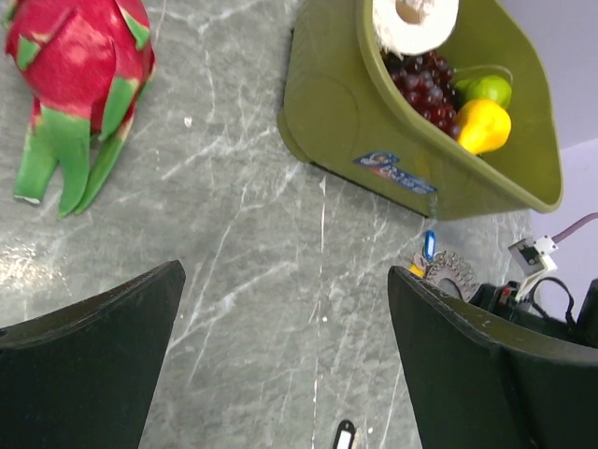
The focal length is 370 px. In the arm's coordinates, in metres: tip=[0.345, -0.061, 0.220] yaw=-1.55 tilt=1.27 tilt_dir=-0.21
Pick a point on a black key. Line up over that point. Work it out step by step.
Black key: at (343, 435)
Spot straight below the gripper: (145, 307)
Offset right in the picture ≈ 0.223 m
Offset up in the picture ≈ -0.123 m
Picture right, in the arm's axes = (cos(yaw), sin(yaw)) = (cos(-1.55), sin(-1.55)) = (0.021, -1.000)
Picture up, in the arm's axes = (-sin(yaw), cos(yaw)) = (1.000, 0.021)
Move = offset right · picture right + offset up · picture up = 0.223 · (0.021, -1.000) + (-0.123) · (1.000, 0.021) = (-0.118, -0.226) m
Target = tip + move = (0.345, -0.061) + (-0.118, -0.226) = (0.227, -0.287) m
Length of the move = √((-0.118)² + (-0.226)²) = 0.255 m
Already lined up (within 0.02 m)? 0.255 ≥ 0.02, so no
